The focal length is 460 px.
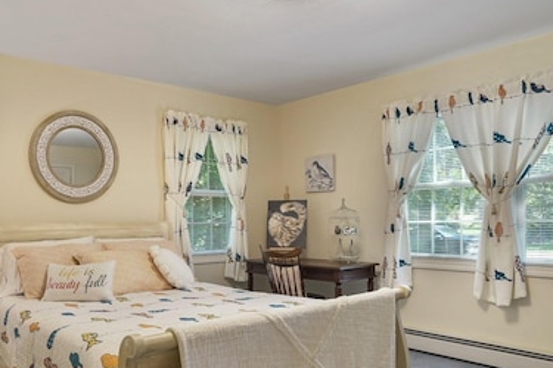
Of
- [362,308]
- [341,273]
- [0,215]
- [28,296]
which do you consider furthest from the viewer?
[341,273]

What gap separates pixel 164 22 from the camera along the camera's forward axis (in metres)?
3.02

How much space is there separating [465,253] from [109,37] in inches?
127

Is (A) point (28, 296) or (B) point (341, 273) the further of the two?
(B) point (341, 273)

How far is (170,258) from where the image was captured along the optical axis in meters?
3.43

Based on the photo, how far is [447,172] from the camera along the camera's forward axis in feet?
13.6

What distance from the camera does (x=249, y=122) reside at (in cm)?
513

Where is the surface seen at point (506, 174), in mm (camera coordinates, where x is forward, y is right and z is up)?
(3694, 1640, 50)

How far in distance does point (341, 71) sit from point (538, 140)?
1594 mm

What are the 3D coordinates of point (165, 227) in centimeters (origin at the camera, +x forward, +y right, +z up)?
(410, -101, -40)

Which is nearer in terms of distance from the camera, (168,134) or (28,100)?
(28,100)

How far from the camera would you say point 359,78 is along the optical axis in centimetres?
453

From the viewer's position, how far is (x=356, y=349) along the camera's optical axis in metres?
2.18

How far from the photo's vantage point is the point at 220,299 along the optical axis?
2939mm

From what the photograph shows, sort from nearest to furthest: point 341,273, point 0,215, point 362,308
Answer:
point 362,308, point 0,215, point 341,273

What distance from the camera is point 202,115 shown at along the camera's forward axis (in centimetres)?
466

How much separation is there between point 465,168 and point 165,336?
10.1 ft

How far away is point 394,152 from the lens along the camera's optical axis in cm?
430

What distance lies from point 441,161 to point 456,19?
1262mm

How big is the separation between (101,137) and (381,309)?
273cm

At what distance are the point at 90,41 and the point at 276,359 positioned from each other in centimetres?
260

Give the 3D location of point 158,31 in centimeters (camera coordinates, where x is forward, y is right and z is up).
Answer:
(315, -81, 103)

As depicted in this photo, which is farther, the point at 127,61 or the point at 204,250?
the point at 204,250
